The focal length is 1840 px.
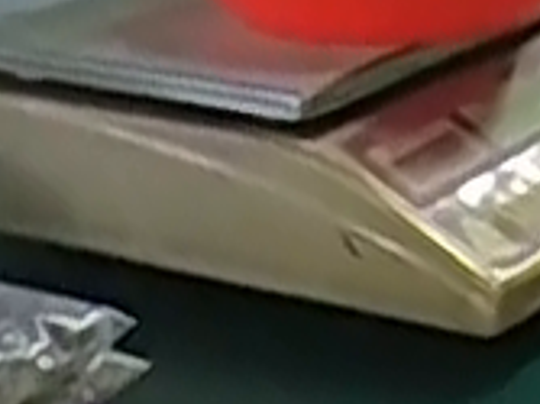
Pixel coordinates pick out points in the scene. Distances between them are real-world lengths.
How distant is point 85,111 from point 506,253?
0.689 ft

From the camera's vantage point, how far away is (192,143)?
2.646ft

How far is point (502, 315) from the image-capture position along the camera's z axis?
735 millimetres

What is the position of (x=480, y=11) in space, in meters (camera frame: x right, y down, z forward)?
(0.094, -0.086, 0.828)

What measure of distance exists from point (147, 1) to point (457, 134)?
0.16 meters

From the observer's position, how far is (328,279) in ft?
2.56

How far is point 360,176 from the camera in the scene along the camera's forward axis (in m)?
0.77

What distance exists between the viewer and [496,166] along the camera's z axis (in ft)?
2.66

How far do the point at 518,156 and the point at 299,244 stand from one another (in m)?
0.11

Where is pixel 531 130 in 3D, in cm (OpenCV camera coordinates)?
(12.1, -3.3, 84.8)

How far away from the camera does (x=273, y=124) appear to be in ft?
2.57

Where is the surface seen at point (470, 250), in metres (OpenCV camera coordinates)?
(0.082, 0.020, 0.748)

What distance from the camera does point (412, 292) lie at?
754mm

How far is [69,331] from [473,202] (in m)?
0.24

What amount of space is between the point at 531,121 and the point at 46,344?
1.116ft

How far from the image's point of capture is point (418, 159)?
0.79 m

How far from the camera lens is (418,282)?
75.1cm
